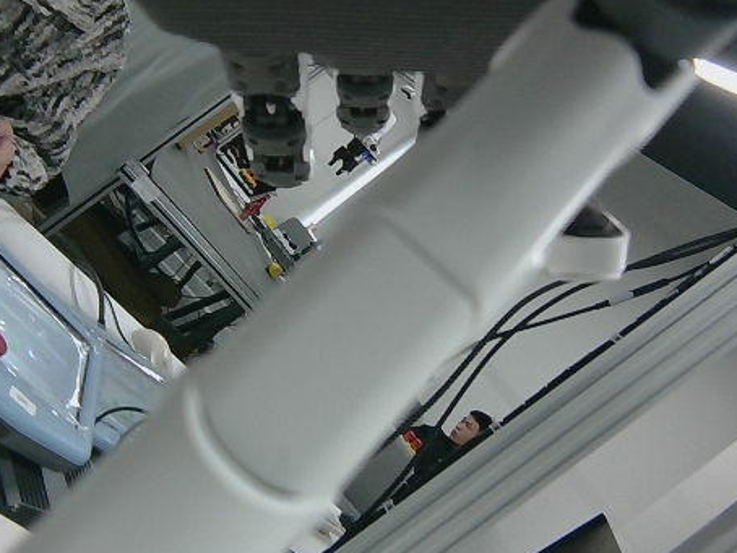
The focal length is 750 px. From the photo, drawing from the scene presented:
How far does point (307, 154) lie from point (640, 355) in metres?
0.469

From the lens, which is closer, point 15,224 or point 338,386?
point 338,386

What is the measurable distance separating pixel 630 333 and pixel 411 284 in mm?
562

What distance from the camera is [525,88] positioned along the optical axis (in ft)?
0.241

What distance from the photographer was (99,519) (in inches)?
2.77

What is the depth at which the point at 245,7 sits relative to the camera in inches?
3.52

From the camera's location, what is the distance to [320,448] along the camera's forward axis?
0.070 meters

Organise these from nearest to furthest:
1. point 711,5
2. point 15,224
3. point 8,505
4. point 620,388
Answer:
point 711,5 → point 8,505 → point 620,388 → point 15,224

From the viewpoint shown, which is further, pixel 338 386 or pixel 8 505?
pixel 8 505

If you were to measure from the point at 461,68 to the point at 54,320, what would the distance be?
0.688 meters

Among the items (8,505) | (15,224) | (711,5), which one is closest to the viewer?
(711,5)

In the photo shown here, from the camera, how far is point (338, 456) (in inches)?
2.80

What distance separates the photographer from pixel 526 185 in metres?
0.072

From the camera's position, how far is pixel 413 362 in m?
0.072

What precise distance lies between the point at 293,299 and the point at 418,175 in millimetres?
17

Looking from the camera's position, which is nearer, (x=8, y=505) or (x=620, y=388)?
(x=8, y=505)

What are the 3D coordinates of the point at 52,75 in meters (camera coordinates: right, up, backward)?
(-0.462, 0.295, -1.091)

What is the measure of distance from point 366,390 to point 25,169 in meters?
1.136

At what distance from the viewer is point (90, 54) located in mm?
1107

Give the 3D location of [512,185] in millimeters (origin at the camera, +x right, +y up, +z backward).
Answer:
(14, 9, -72)

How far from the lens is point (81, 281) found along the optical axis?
3.703ft

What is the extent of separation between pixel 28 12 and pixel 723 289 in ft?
3.146

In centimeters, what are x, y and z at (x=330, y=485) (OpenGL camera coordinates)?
(-0.4, -2.0, -7.3)
